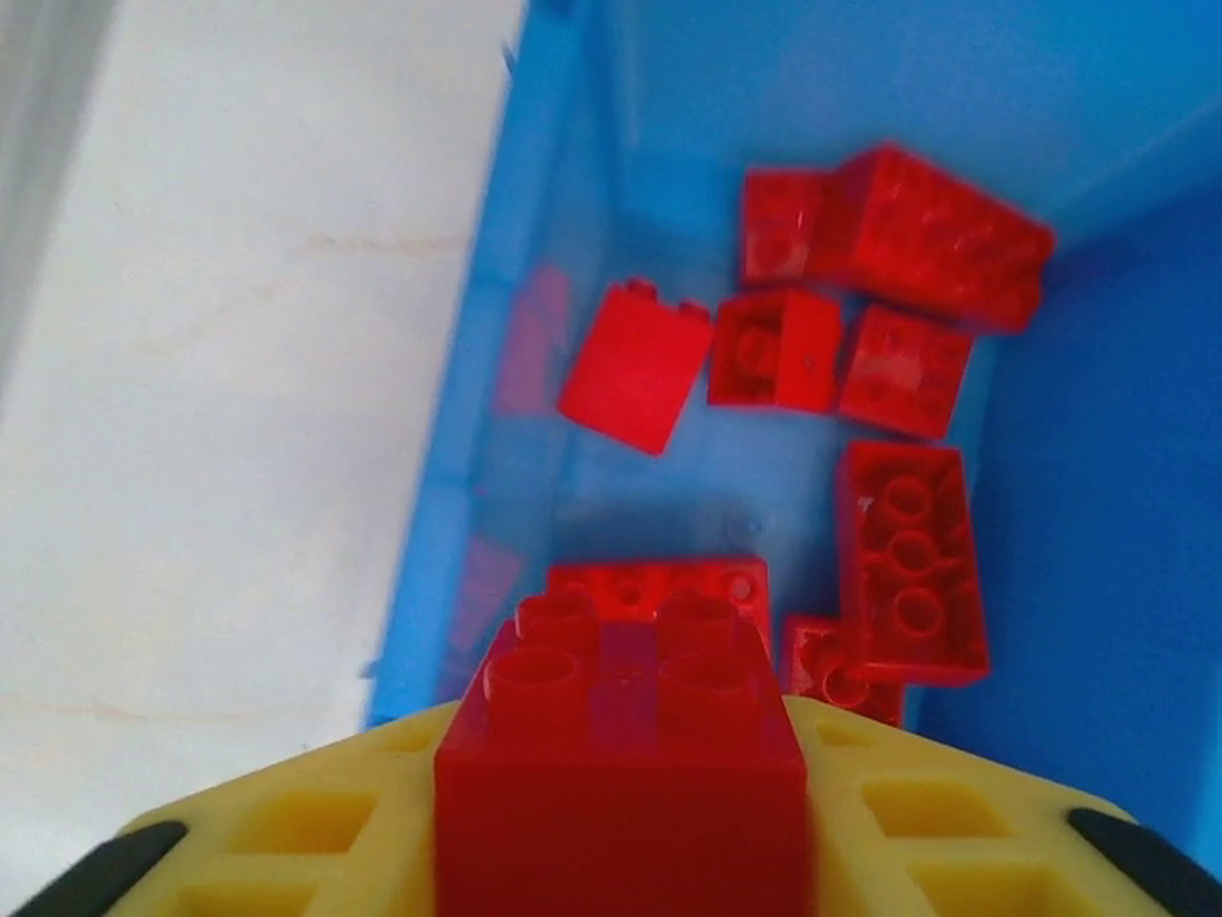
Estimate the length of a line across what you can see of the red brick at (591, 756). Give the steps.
Physical size ≈ 3.1 cm
Edges: (438, 756), (802, 756)
Apparent size = 802 − 438 = 364 px
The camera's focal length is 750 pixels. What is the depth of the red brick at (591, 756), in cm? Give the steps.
Distance = focal length × physical size ÷ apparent size = 750 × 3.1 ÷ 364 = 6.4 cm
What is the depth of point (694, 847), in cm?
6.4
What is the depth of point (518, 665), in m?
0.076
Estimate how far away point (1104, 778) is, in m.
0.145
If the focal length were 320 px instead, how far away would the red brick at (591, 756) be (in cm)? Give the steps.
Distance = focal length × physical size ÷ apparent size = 320 × 3.1 ÷ 364 = 2.7 cm
